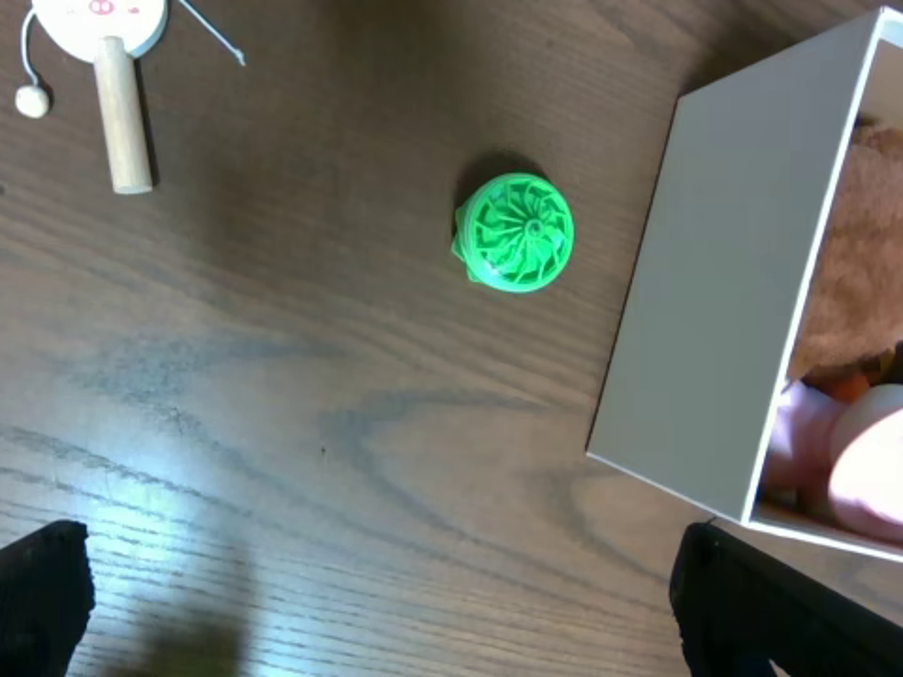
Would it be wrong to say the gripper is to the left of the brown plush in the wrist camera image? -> No.
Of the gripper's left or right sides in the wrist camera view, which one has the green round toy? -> Right.
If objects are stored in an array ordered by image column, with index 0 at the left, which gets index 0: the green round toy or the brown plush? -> The green round toy.
